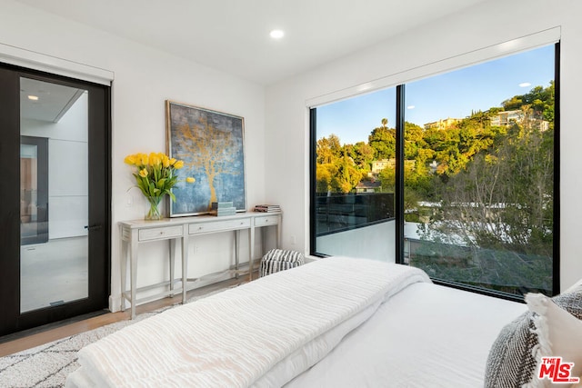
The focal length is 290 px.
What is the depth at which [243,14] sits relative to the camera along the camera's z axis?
250 centimetres

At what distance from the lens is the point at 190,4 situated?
7.64 ft

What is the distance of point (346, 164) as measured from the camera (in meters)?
3.48

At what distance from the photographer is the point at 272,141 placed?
4098 mm

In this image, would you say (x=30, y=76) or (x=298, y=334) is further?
(x=30, y=76)

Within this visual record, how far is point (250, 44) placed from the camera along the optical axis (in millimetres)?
3021

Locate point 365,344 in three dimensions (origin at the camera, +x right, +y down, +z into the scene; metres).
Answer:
(0.30, 0.60, 1.14)

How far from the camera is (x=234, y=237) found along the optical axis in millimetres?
3863

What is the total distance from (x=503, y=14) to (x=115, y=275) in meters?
4.12

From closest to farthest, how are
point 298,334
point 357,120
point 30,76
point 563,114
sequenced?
point 298,334 < point 563,114 < point 30,76 < point 357,120

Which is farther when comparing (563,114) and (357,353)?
(563,114)

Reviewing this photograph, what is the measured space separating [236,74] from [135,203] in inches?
81.4

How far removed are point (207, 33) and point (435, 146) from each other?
2.45 meters

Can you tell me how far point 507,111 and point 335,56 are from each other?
182 centimetres

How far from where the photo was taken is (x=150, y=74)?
3094 mm

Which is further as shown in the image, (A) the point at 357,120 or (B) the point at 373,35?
(A) the point at 357,120

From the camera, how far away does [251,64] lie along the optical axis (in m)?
3.48

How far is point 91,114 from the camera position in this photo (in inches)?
109

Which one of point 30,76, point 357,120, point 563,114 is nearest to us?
point 563,114

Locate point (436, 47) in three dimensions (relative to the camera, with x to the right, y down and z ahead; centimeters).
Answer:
(131, -132, 257)

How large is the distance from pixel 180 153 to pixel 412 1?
2.67m

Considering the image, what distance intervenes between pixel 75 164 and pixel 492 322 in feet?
11.1

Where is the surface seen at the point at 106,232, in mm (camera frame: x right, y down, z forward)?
(-1853, 384, 2877)
